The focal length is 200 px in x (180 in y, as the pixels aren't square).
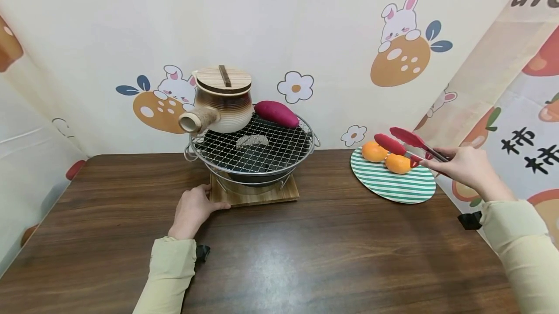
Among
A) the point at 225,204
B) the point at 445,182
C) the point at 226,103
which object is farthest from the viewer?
the point at 445,182

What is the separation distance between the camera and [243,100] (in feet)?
1.311

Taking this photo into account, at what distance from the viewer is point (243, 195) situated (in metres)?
0.490

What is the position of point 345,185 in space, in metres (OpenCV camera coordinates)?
(0.187, 0.088, 0.579)

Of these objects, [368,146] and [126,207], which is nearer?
[126,207]

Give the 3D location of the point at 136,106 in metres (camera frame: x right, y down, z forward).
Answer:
(-0.327, -0.129, 0.463)

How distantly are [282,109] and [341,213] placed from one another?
31.7 centimetres

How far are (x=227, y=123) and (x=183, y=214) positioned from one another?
0.673 ft

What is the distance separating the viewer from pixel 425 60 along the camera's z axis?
1.552 feet

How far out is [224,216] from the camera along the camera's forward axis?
1.535 ft

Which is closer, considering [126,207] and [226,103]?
[226,103]

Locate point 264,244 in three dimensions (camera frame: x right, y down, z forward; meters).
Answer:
(-0.033, 0.207, 0.436)

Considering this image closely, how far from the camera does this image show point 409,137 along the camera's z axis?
497 mm

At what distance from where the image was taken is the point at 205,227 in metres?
0.446

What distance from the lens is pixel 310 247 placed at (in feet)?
1.445

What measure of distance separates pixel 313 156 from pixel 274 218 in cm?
26.6

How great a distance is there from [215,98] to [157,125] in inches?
8.74

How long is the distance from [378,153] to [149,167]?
2.173 feet

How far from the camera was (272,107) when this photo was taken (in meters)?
0.446

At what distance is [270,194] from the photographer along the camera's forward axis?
0.499 meters

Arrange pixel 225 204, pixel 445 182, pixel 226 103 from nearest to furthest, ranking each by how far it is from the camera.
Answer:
1. pixel 226 103
2. pixel 225 204
3. pixel 445 182

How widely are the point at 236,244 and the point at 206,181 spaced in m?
0.198

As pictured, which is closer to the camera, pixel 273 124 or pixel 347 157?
pixel 273 124
